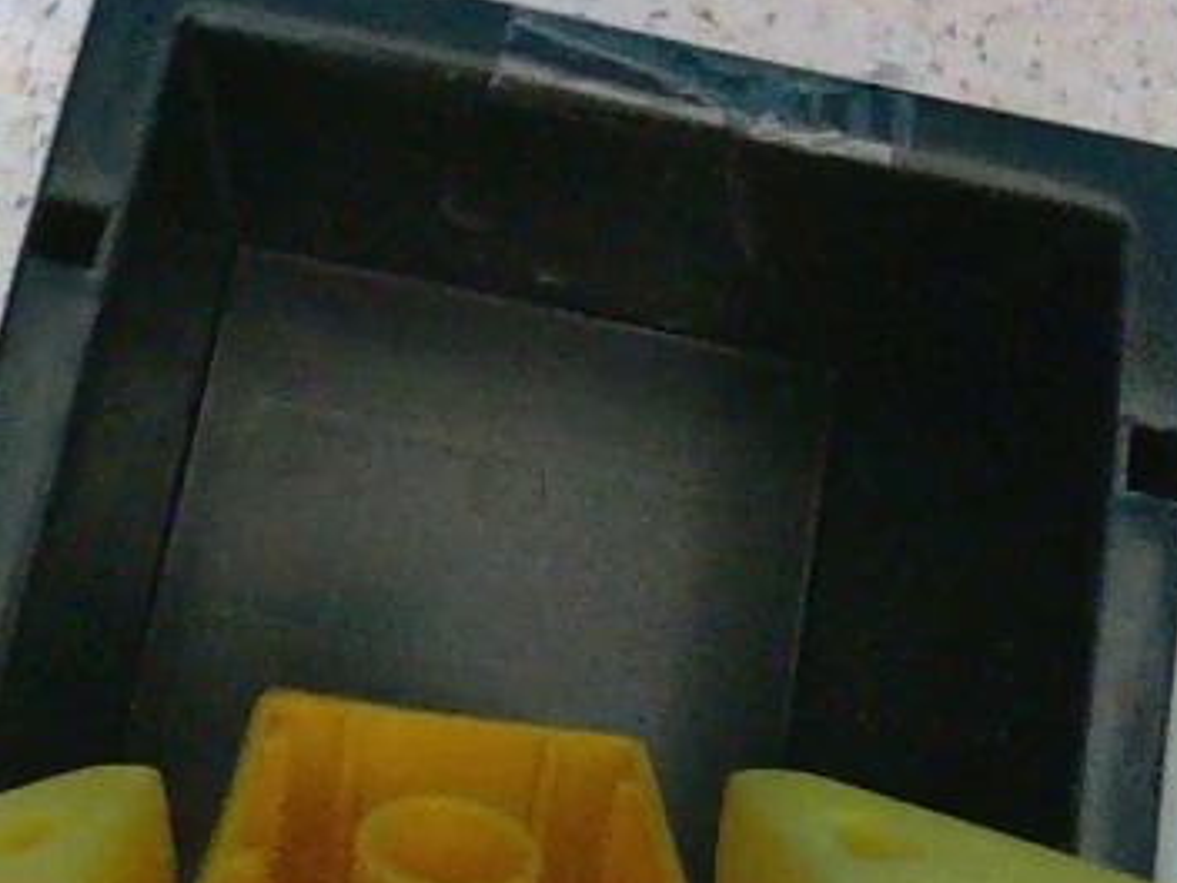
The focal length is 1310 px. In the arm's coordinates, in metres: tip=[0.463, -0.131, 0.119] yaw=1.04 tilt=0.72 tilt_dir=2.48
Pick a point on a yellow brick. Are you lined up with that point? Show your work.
Yellow brick: at (439, 851)
Going straight down, the gripper lands at: (435, 830)
Gap right in the picture ≈ 0.000 m
Gap up in the picture ≈ -0.002 m
Picture right, in the arm's axes = (cos(yaw), sin(yaw)) = (cos(1.04), sin(1.04)) = (0.506, 0.862)
Picture up, in the arm's axes = (-sin(yaw), cos(yaw)) = (-0.862, 0.506)
Move = gap right * picture right + gap up * picture up = 0.000 * (0.506, 0.862) + (-0.002) * (-0.862, 0.506) = (0.002, -0.001) m
Target = tip + move = (0.463, -0.131) + (0.002, -0.001) = (0.465, -0.132) m
Distance to move = sqrt(0.002^2 + (-0.001)^2) = 0.002 m
Lined up (within 0.02 m)? 0.002 < 0.02, so yes
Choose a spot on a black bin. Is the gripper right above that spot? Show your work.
Black bin: at (489, 195)
Going straight down, the gripper lands at: (435, 830)
Gap right in the picture ≈ 0.012 m
Gap up in the picture ≈ 0.070 m
Picture right, in the arm's axes = (cos(yaw), sin(yaw)) = (cos(1.04), sin(1.04)) = (0.506, 0.862)
Picture up, in the arm's axes = (-sin(yaw), cos(yaw)) = (-0.862, 0.506)
Move = gap right * picture right + gap up * picture up = 0.012 * (0.506, 0.862) + 0.070 * (-0.862, 0.506) = (-0.054, 0.046) m
Target = tip + move = (0.463, -0.131) + (-0.054, 0.046) = (0.409, -0.085) m
Distance to move = sqrt((-0.054)^2 + 0.046^2) = 0.071 m
Lined up (within 0.02 m)? 0.071 >= 0.02, so no
